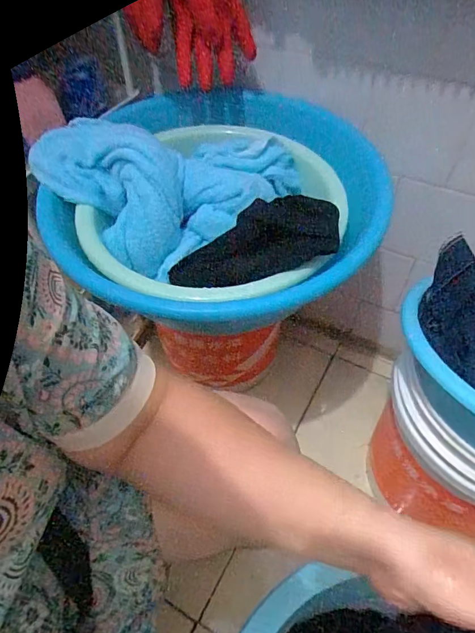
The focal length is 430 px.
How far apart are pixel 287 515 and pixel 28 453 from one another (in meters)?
0.185

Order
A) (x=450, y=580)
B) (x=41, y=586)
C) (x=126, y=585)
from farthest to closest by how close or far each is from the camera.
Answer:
1. (x=126, y=585)
2. (x=41, y=586)
3. (x=450, y=580)

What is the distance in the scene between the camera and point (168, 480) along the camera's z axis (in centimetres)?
33.1

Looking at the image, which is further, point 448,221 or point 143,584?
point 448,221

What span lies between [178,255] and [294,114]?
12.22 inches

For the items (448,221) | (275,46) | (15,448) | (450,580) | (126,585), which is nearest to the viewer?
(450,580)

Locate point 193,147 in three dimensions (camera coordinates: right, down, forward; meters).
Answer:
(-0.065, -0.249, 0.629)

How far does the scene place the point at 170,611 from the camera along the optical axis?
710 millimetres

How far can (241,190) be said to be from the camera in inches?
22.17

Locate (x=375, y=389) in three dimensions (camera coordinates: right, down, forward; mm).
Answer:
(311, 165, 965)

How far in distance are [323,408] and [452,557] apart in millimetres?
769

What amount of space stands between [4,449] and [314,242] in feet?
1.230

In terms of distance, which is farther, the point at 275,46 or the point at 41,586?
the point at 275,46

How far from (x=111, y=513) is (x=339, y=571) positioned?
0.225 meters

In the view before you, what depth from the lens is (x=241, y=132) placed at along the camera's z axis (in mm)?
659

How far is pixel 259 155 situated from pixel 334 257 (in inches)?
7.89

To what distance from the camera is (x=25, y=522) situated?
0.945 feet

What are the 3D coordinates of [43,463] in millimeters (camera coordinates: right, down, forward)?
(-140, 106, 309)

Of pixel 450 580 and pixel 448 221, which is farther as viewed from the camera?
pixel 448 221

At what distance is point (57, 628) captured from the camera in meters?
0.366

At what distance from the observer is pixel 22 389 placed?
265mm

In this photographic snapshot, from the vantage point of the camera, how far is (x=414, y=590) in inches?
10.34

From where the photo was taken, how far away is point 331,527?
29.0 cm
